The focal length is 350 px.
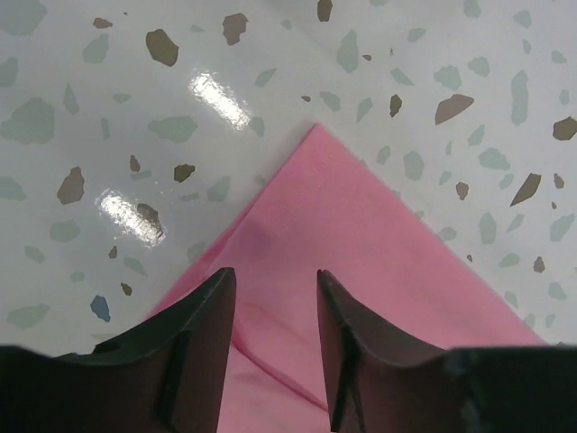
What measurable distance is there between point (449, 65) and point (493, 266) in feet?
0.423

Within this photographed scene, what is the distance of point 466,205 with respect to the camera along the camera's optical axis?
0.714 feet

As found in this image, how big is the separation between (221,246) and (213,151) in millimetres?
53

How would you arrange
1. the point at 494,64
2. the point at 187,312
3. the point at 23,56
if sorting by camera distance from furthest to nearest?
the point at 494,64
the point at 23,56
the point at 187,312

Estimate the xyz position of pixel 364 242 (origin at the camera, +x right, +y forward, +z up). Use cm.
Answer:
(4.2, 21.1, -1.4)

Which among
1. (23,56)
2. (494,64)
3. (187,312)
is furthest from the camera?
(494,64)

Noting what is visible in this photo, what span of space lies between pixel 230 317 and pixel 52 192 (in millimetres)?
124

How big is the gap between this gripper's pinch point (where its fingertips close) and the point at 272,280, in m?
0.059

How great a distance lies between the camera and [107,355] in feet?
0.207

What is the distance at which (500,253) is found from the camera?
226 mm

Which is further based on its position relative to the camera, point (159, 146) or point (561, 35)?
point (561, 35)

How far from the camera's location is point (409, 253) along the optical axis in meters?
0.216

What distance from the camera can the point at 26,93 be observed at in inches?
6.86

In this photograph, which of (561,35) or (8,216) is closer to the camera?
(8,216)

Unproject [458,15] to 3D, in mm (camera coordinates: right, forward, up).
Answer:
(95, 201, 118)

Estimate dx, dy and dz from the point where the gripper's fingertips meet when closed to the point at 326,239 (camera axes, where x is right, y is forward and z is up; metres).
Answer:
(0.027, 0.059, 0.013)

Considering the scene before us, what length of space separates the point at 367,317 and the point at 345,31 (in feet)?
0.536

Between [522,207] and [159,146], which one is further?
[522,207]

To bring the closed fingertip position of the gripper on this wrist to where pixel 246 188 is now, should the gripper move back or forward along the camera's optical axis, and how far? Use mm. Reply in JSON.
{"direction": "forward", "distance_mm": 49}

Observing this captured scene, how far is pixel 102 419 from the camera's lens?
5.0cm

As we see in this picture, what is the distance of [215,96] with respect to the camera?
187mm

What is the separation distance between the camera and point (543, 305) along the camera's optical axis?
236mm

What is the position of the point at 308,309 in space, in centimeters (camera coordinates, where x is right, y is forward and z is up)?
(0.9, 21.2, -5.4)

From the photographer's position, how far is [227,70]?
18.7cm

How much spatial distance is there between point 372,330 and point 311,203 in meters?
0.124

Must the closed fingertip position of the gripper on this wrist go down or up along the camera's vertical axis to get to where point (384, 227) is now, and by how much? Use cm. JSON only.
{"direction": "up", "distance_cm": 1.9}

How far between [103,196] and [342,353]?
6.34 inches
